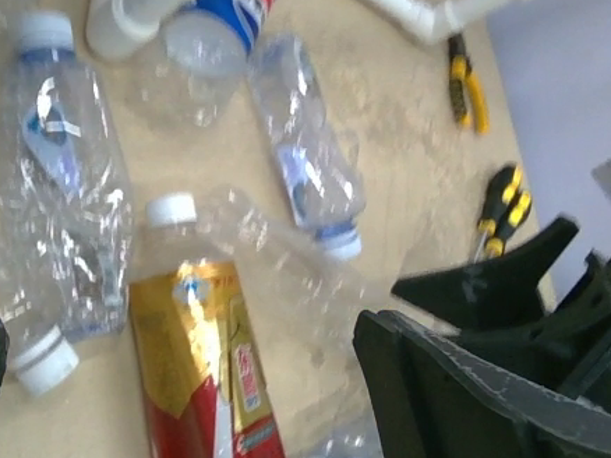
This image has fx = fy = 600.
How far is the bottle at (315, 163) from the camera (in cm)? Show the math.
Actual size ≈ 18.0 cm
Edge pixels: (272, 38), (348, 257)
Apparent size = √((348 - 272)² + (257 - 38)²) = 232 px
Distance from the camera = focal length · actual size / apparent size = 600 · 18.0 / 232 = 46.6 cm
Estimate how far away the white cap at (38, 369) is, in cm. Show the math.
Actual size ≈ 2.9 cm
Edge pixels: (21, 382), (70, 345)
Apparent size = √((70 - 21)² + (382 - 345)²) = 61 px
Distance from the camera = focal length · actual size / apparent size = 600 · 2.9 / 61 = 28.5 cm
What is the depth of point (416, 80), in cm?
64.4
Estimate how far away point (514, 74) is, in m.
0.83
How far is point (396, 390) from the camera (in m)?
0.12
